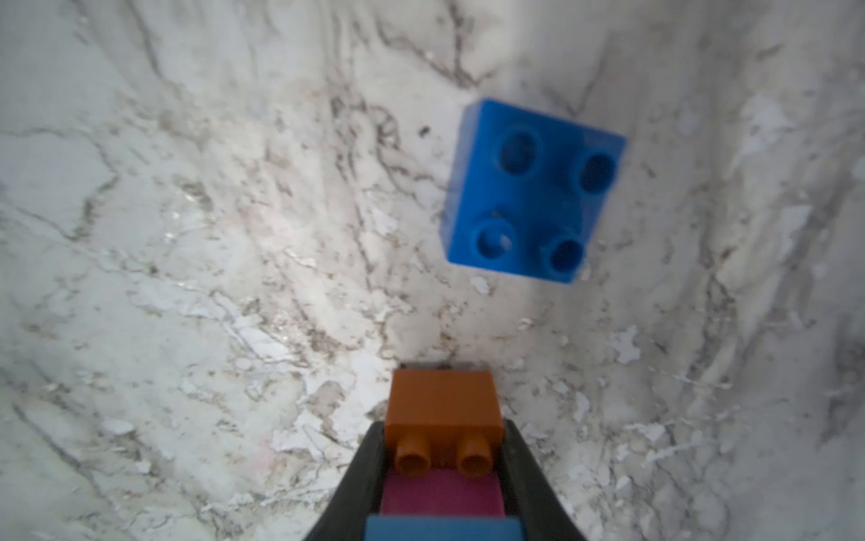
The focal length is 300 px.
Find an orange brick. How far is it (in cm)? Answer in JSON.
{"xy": [443, 421], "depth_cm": 7.8}
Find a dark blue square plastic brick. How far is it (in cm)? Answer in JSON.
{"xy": [536, 166], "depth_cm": 5.6}
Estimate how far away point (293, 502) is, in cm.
12.0
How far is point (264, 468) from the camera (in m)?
0.11
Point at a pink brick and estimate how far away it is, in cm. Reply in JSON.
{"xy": [439, 494], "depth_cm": 7.4}
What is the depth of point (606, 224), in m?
0.09
